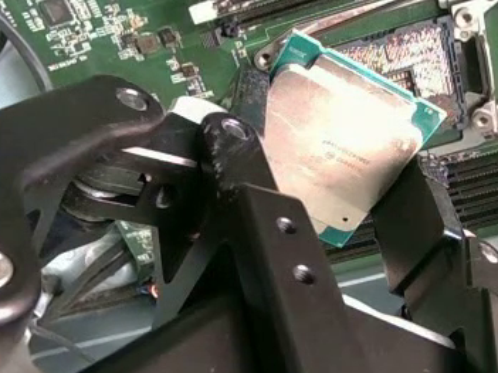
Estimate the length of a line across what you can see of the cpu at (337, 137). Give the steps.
True span: about 4.1 cm
Opposite edges: (270, 83), (392, 181)
Apparent span = sqrt((392 - 270)^2 + (181 - 83)^2) = 156 px
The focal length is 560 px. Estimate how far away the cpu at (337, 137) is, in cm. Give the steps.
Depth = focal length * true span / apparent span = 560 * 4.1 / 156 = 14.7 cm
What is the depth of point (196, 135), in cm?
12.2
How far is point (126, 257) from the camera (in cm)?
29.9
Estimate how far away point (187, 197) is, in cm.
11.6
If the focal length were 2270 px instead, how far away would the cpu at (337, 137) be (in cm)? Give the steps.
Depth = focal length * true span / apparent span = 2270 * 4.1 / 156 = 59.7 cm
